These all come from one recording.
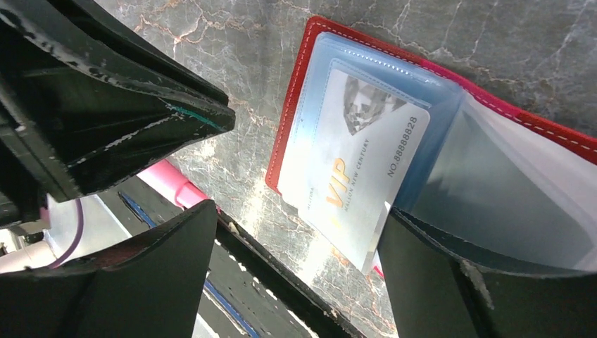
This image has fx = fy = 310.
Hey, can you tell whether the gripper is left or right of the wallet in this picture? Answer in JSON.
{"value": "left"}

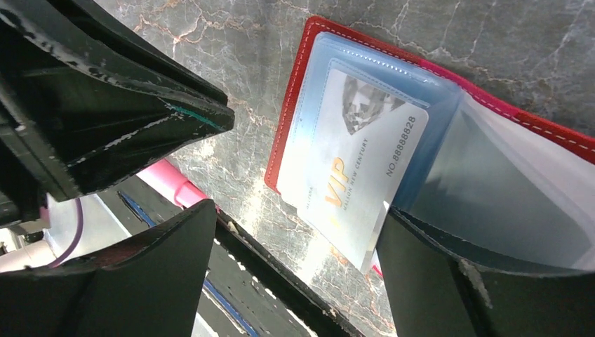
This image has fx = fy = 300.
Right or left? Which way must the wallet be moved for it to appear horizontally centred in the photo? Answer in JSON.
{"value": "left"}

